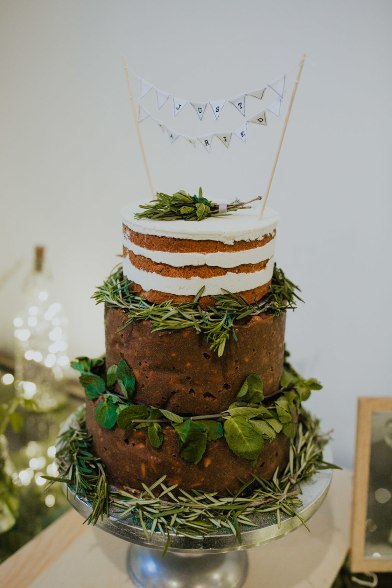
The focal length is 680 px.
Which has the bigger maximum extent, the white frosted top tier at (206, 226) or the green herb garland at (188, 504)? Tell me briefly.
the green herb garland
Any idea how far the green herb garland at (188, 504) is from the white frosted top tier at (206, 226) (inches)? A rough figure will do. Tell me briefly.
Around 12 inches, point to point.
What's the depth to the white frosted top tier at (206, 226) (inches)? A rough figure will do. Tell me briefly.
Maybe 29 inches.
